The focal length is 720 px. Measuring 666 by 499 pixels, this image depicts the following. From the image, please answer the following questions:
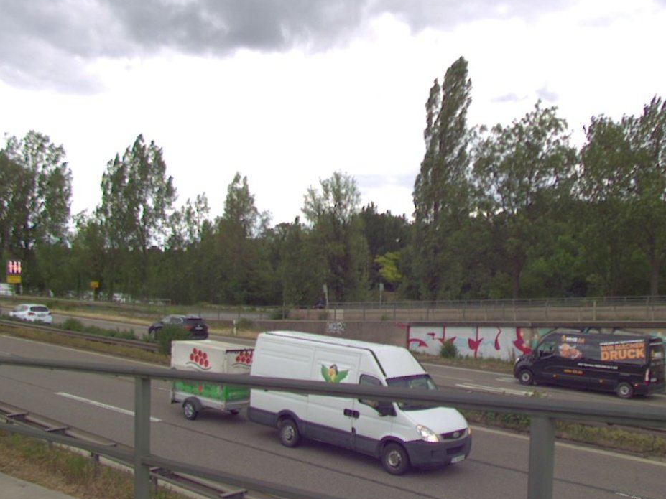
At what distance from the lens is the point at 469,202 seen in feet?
152

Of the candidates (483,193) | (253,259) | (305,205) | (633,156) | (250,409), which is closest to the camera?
(250,409)

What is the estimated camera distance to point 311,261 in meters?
69.5

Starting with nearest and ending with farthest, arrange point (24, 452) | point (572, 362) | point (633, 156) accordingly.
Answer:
point (24, 452) → point (572, 362) → point (633, 156)

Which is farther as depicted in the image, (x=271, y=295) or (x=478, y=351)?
(x=271, y=295)

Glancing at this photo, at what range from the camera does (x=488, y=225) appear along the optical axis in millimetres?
47029

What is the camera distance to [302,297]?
6886 cm

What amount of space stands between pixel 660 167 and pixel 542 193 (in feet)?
21.7

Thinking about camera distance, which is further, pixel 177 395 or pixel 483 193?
pixel 483 193

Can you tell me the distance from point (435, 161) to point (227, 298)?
106 ft

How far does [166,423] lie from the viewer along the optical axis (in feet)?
64.7

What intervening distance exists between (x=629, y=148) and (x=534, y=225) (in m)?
6.85

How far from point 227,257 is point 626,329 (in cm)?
4869

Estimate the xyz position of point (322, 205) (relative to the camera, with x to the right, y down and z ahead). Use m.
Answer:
(-0.89, -3.83, 65.66)

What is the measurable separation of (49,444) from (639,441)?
14.5m

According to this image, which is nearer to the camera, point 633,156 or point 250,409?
point 250,409

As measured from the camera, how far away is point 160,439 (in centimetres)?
1779

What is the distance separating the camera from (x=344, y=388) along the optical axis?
17641 mm

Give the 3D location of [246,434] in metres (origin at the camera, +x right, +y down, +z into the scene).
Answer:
(-2.25, 4.62, 18.25)

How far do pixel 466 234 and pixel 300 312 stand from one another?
16.4 metres

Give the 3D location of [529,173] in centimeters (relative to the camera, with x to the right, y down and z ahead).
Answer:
(1309, -489, 4780)

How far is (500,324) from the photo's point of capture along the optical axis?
3759 cm

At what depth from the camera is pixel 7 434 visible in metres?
16.5
